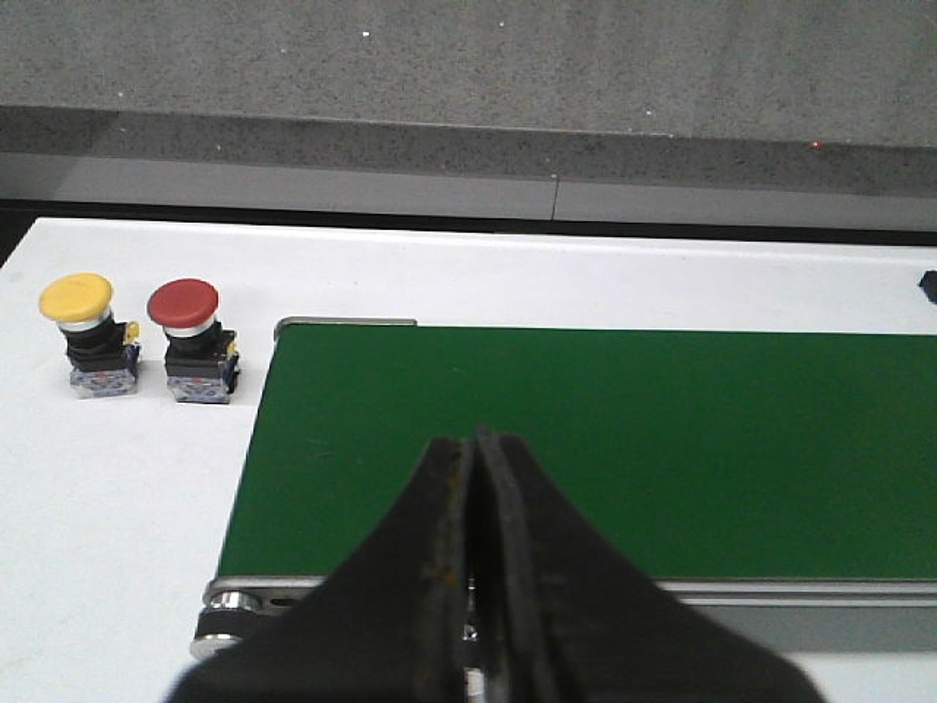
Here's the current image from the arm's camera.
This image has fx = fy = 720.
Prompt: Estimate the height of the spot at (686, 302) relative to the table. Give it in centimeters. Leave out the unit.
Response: 0.0

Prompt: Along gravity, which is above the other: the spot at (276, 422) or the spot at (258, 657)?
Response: spot at (258, 657)

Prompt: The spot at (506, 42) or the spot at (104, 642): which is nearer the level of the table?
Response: spot at (104, 642)

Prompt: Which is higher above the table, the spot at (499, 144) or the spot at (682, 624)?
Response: spot at (682, 624)

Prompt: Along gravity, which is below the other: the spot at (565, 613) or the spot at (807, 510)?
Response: spot at (807, 510)

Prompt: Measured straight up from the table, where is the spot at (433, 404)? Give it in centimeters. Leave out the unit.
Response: 6.7

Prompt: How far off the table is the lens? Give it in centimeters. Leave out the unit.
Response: 35.1

